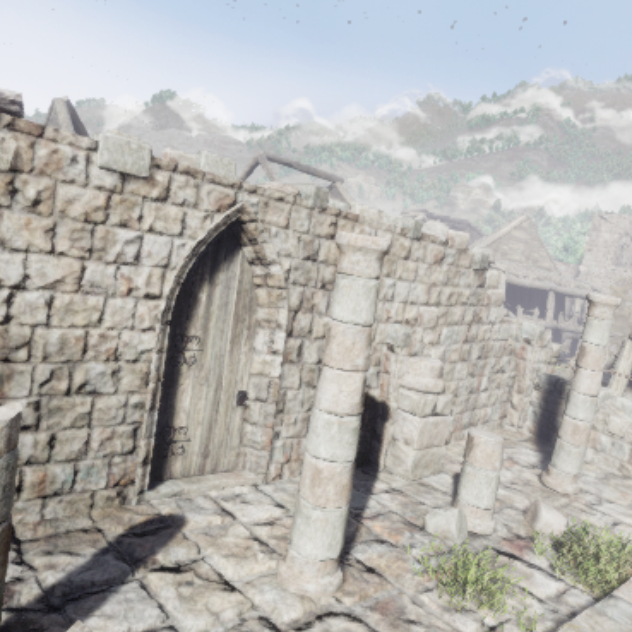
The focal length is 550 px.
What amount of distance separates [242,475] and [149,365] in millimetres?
2573

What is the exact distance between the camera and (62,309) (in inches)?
254

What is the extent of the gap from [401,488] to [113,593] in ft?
17.7

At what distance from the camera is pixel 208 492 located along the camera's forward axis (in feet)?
27.0

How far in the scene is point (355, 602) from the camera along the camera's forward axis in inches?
242

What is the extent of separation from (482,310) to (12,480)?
33.5 feet

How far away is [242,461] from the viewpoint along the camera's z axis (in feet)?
29.1

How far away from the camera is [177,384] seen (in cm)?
795

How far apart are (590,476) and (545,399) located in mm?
2365

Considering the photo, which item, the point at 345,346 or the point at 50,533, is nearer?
the point at 345,346

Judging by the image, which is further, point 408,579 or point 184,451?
point 184,451

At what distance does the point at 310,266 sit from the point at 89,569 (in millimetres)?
5003

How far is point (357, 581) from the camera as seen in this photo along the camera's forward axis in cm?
654

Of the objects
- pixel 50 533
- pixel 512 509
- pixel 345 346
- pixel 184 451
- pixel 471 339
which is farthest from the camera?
pixel 471 339

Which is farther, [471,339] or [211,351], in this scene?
[471,339]

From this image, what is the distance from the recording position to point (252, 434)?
8.82m

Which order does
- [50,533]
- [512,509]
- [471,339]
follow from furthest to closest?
1. [471,339]
2. [512,509]
3. [50,533]

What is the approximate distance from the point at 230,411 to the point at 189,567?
2635 millimetres

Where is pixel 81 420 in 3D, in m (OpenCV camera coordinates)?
(-2.87, 1.27, 6.88)

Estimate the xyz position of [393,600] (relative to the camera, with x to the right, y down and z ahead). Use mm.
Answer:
(872, 3184, 6285)

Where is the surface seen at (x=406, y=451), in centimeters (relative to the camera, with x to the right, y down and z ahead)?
(168, 248, 1018)

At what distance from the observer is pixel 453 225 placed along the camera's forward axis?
54.5m

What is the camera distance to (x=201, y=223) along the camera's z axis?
7.38 m
